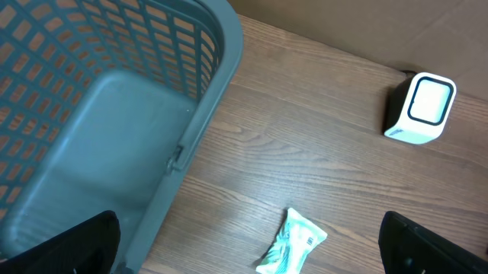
[INFO] lateral and vertical end effector move to the wipes packet: right 9.9 cm and down 27.6 cm
[INFO] the wipes packet along-axis offset from the jaw tips: 24.7 cm
